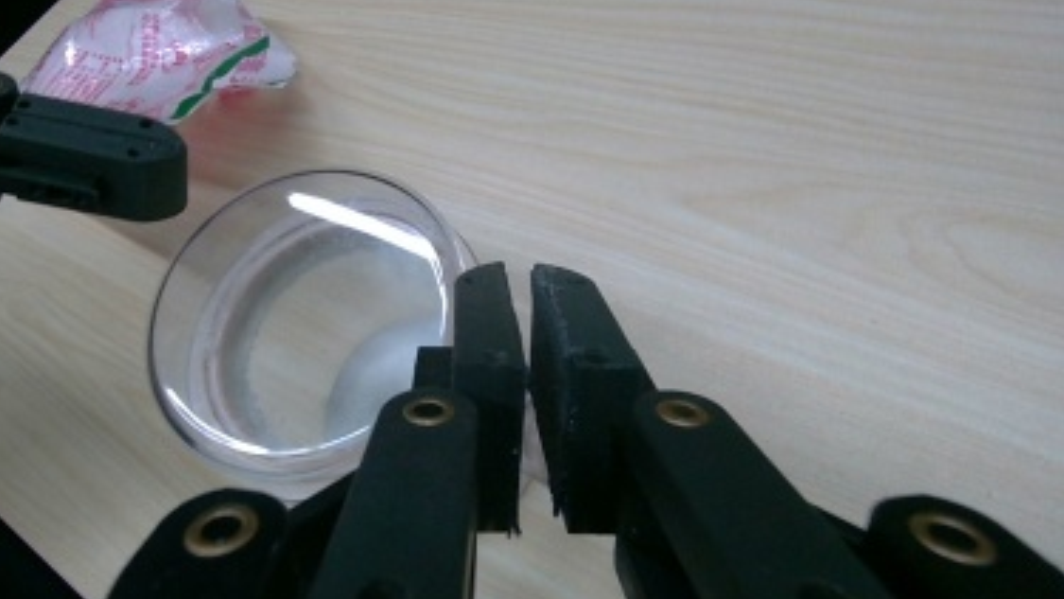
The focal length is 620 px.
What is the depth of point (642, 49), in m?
0.29
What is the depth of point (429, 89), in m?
0.32
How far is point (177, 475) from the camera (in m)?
0.25
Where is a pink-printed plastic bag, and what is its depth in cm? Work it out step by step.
Location: (165, 46)
Endpoints: (48, 53), (284, 47)
Span in the image = √((284 - 48)² + (53 - 47)²) = 236 px
Actual span ≈ 13.5 cm
Distance from the camera = focal length × actual span / span in the image = 620 × 13.5 / 236 = 35.5 cm
